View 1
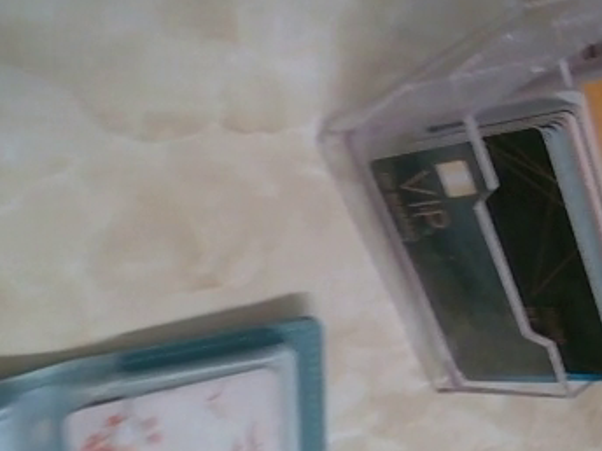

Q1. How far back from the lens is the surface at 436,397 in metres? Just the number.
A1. 0.243

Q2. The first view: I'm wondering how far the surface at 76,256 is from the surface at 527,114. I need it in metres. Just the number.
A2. 0.119

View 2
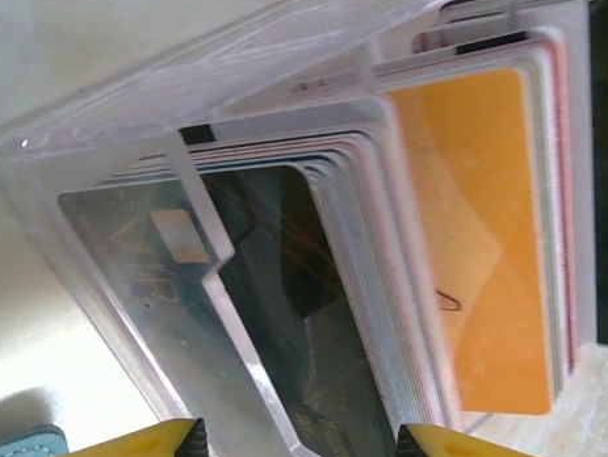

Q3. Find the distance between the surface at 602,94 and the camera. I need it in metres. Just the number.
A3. 0.103

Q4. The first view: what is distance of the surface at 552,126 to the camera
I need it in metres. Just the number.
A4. 0.174

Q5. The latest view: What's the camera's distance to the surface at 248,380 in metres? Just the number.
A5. 0.105

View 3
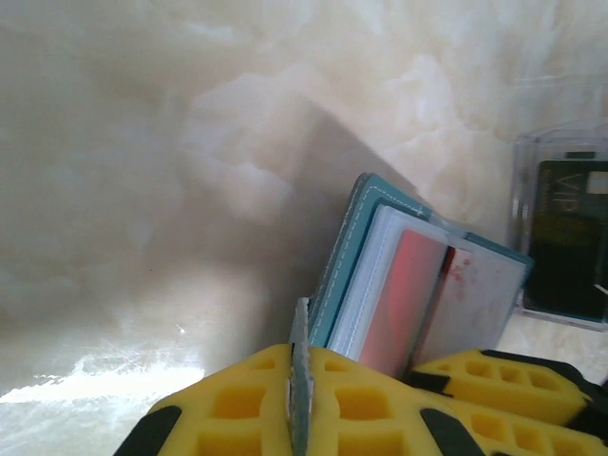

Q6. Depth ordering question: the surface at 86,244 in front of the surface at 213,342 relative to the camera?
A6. yes

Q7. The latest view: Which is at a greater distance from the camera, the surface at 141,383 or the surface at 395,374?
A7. surface at 395,374

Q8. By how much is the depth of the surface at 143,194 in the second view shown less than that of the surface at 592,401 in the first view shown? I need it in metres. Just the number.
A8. 0.200

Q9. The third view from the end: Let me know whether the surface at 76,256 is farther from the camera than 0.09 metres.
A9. yes

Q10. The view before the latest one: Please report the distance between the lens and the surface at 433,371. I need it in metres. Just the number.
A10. 0.102

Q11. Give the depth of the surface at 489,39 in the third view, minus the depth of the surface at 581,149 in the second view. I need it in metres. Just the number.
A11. 0.052

